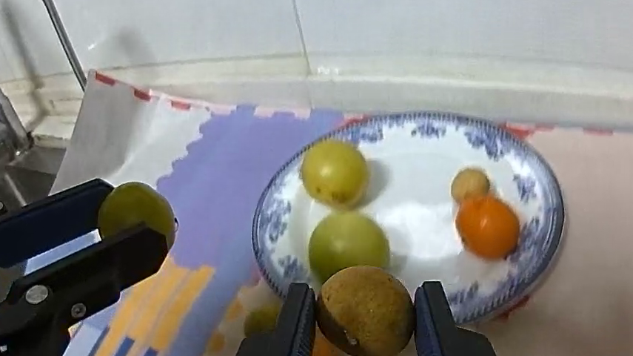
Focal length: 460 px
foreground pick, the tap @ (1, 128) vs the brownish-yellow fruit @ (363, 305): The brownish-yellow fruit.
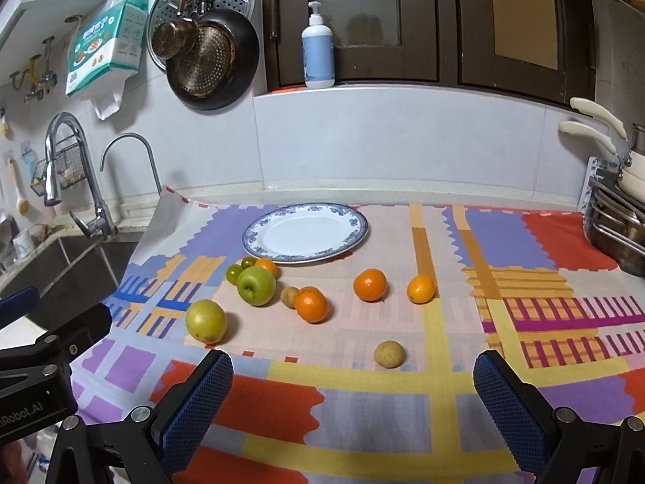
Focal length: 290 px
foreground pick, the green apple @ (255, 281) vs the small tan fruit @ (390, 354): The small tan fruit.
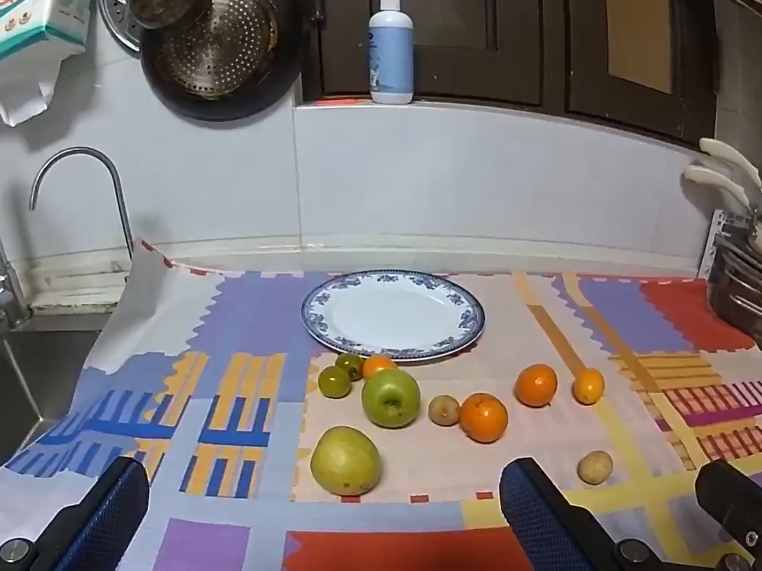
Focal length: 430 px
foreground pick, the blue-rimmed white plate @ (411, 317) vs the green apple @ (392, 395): The green apple.
